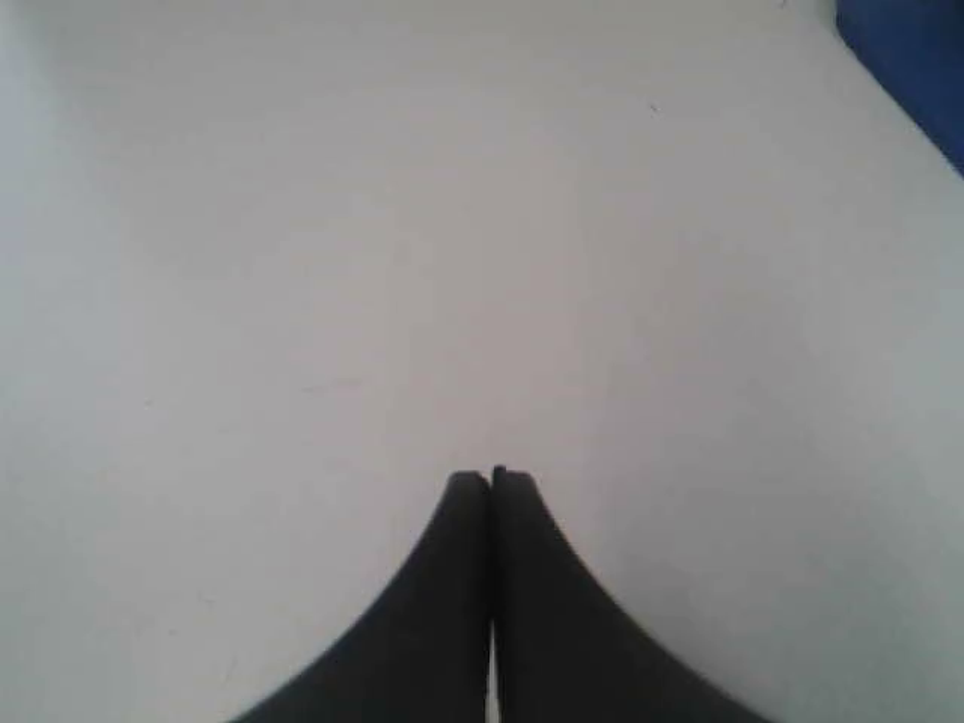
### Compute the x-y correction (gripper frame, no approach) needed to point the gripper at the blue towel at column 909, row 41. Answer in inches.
Go 8.9 inches right and 3.0 inches up.

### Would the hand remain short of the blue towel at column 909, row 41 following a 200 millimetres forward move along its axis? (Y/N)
Y

